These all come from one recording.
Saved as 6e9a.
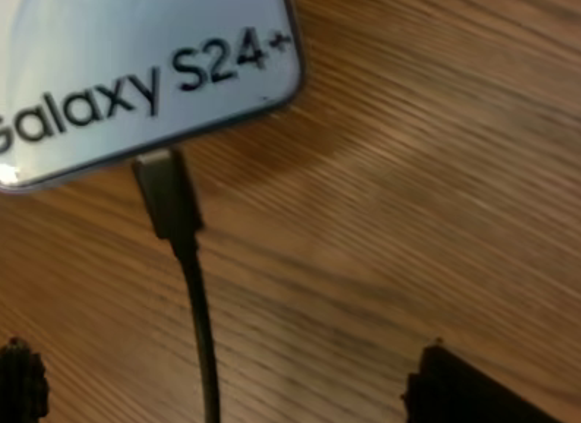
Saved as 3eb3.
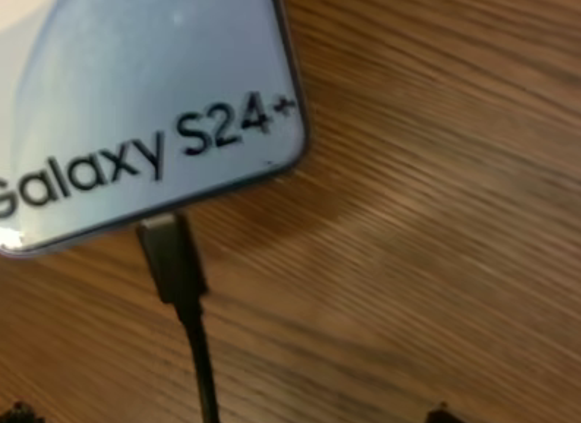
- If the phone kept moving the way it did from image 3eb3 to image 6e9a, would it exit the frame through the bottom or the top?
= the top
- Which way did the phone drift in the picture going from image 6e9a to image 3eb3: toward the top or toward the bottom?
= toward the bottom
